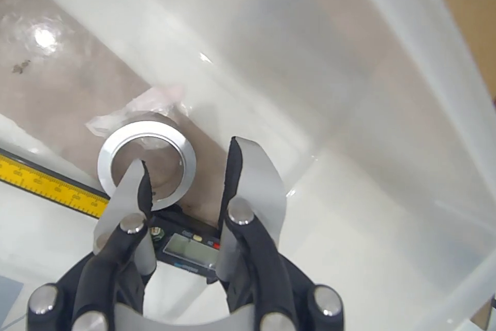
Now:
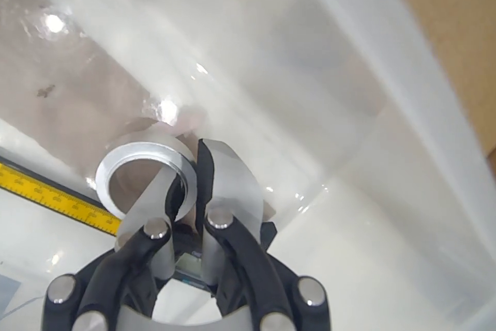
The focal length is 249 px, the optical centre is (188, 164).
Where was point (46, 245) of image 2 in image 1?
[30, 234]
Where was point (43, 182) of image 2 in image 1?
[22, 163]
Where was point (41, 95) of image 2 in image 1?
[16, 71]
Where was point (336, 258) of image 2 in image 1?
[332, 237]
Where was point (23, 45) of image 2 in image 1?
out of view
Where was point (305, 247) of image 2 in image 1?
[299, 227]
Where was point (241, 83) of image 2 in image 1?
[220, 53]
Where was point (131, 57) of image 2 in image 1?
[107, 29]
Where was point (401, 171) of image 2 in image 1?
[389, 142]
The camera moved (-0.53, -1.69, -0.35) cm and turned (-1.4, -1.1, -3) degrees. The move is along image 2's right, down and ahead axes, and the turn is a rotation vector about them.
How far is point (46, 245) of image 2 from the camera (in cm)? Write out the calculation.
In image 1: (30, 234)
Lens distortion: too large to triangulate
Depth ≈ 14.8 cm
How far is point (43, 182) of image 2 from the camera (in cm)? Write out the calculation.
In image 1: (22, 163)
Lens distortion: too large to triangulate
Depth ≈ 12.3 cm
